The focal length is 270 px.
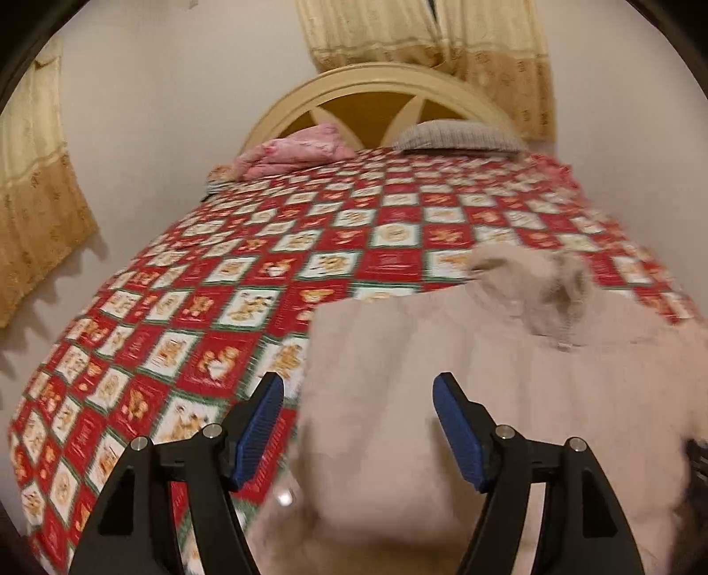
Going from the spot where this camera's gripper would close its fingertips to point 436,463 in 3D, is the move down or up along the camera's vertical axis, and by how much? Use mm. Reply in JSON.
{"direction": "down", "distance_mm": 66}

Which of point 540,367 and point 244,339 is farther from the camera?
point 244,339

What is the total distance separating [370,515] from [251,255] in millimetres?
450

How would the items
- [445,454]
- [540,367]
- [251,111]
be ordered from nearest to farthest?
[445,454]
[540,367]
[251,111]

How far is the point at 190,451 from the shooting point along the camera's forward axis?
2.32 inches

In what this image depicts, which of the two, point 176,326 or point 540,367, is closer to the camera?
point 540,367

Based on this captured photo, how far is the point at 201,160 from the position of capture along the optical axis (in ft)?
5.294

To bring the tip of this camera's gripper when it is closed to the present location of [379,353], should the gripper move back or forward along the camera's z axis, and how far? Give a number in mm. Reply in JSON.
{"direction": "forward", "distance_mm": 89}

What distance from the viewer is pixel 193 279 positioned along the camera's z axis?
0.428m

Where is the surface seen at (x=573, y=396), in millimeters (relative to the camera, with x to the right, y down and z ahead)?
(182, 80, 158)

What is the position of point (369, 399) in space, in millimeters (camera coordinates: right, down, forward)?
(10, 71, 185)

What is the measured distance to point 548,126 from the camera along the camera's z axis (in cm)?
104.5

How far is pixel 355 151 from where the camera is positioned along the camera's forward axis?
54.03 inches

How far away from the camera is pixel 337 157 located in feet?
3.701

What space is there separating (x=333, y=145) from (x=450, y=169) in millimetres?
598

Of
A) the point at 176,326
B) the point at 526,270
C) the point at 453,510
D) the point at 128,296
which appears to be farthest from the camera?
the point at 128,296

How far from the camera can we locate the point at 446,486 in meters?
0.126

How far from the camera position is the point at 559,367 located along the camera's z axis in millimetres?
189

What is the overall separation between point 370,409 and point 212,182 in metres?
1.802

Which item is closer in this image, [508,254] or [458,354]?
[458,354]

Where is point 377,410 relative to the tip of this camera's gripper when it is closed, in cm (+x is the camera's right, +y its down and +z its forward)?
(1.6, 4.2, 4.7)

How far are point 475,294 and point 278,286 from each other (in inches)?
10.29

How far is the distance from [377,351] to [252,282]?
25.4 cm

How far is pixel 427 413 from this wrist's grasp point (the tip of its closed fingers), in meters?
0.079

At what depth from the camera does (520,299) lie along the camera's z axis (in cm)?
25.0

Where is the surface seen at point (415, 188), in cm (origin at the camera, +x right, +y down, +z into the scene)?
(16.2, -30.3, 66.6)

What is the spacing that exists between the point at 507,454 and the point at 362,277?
314 mm
